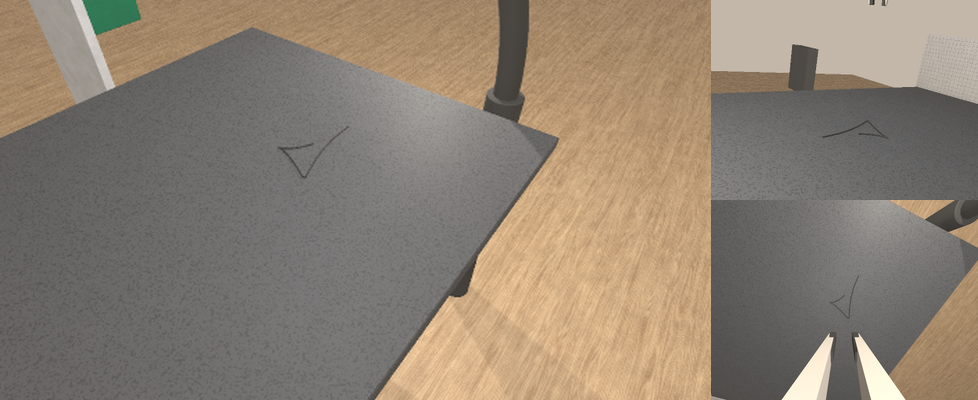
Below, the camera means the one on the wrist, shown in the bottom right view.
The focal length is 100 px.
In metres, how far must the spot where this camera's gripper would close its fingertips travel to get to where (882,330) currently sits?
0.397

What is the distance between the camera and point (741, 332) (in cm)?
47.5

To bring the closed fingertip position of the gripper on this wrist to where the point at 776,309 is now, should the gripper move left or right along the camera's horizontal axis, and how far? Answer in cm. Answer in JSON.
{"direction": "left", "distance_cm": 30.7}

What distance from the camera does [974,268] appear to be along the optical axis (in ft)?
3.485

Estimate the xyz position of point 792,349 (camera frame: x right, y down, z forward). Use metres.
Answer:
(-0.271, 0.260, 0.503)

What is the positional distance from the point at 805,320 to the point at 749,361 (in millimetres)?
424

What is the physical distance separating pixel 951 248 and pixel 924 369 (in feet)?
6.382

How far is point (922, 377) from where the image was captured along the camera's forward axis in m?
1.570

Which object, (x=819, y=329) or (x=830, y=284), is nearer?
(x=830, y=284)

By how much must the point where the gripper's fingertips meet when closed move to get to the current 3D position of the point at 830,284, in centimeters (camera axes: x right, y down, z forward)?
(-5.9, -10.9, 27.7)

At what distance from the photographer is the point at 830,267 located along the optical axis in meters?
0.378

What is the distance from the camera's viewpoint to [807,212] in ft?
1.069

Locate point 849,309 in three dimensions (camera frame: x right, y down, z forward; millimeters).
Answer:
(23, 40, 425)

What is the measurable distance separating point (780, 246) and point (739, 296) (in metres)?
0.295

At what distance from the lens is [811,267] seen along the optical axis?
37.9 cm

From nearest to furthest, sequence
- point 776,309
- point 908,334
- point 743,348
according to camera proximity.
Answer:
point 776,309 < point 908,334 < point 743,348

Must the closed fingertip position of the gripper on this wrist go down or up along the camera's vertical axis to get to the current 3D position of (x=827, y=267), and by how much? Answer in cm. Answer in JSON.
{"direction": "up", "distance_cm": 17.2}

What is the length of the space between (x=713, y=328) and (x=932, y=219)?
1.094 meters

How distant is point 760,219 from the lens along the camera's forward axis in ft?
1.096

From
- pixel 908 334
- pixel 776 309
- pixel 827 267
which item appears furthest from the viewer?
pixel 908 334

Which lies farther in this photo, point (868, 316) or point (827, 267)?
point (868, 316)

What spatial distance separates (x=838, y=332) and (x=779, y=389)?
56.7cm

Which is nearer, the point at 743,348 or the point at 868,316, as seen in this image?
the point at 868,316

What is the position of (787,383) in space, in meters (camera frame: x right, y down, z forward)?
(-0.346, 0.508, 0.582)

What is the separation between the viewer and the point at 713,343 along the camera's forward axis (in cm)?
49.9

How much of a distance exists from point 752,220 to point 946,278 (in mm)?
754

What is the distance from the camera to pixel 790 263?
0.376m
